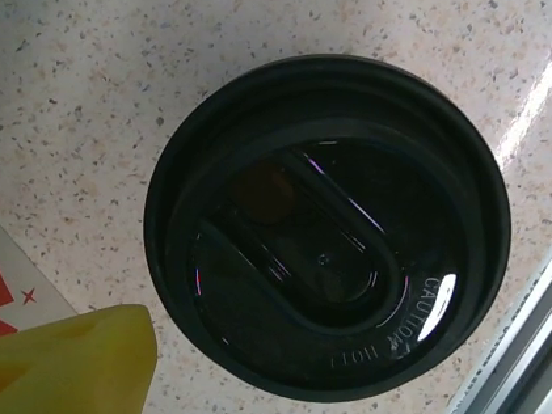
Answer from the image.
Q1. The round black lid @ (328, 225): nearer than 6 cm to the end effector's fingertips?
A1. yes

